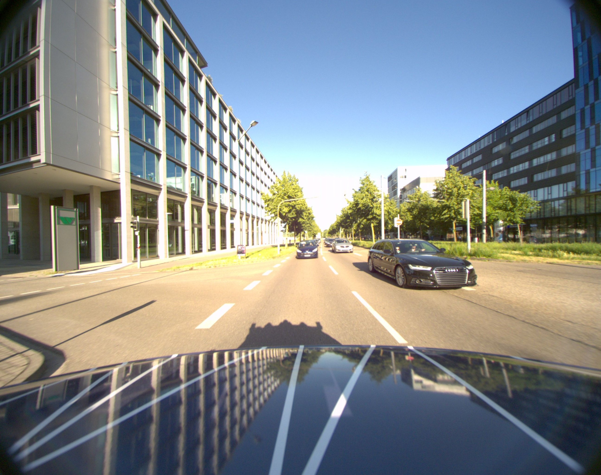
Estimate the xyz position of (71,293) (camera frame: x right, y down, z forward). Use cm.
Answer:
(-809, 190, 742)

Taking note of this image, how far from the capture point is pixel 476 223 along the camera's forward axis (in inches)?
1530

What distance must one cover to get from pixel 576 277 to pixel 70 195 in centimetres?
3461

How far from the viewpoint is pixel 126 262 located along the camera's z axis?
17295mm

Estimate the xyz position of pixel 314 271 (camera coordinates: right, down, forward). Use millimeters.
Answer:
(639, 1618, 10924)

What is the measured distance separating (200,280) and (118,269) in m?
9.89

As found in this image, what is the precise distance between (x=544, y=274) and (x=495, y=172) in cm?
6179

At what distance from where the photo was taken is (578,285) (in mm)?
6582

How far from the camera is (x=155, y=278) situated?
34.8 ft

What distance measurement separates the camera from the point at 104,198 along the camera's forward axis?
20991mm

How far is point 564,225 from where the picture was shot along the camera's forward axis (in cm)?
3787

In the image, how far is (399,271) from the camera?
6.42m

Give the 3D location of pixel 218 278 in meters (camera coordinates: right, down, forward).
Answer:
(-3.81, 1.78, 9.69)

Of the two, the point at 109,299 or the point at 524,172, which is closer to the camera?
the point at 109,299

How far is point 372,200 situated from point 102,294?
101 feet

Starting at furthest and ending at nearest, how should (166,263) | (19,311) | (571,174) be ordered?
(571,174) → (166,263) → (19,311)

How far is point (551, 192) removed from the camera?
132 feet

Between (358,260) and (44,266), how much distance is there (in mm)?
24880

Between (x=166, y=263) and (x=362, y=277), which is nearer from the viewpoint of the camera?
(x=362, y=277)

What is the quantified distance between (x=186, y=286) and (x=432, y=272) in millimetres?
8400

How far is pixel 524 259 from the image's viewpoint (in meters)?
12.3

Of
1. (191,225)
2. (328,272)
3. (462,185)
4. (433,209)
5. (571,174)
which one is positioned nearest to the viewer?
(328,272)

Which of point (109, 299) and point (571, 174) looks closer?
point (109, 299)
